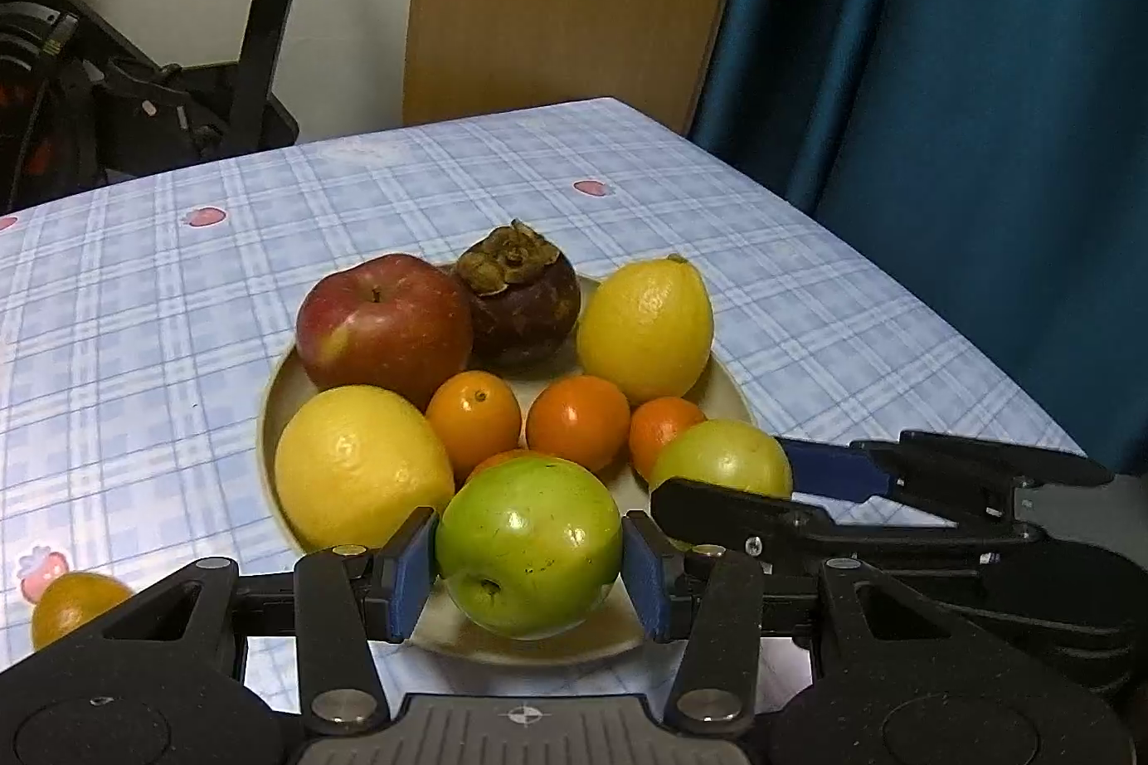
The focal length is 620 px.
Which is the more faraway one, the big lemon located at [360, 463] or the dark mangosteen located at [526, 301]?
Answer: The dark mangosteen
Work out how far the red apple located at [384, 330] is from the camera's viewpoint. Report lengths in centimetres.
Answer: 20.3 centimetres
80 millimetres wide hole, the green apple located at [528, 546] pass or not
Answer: Yes
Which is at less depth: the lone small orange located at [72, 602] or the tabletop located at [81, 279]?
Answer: The lone small orange
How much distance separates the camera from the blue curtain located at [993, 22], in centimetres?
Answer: 29.6 centimetres
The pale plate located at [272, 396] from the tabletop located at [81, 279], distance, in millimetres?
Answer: 182 millimetres
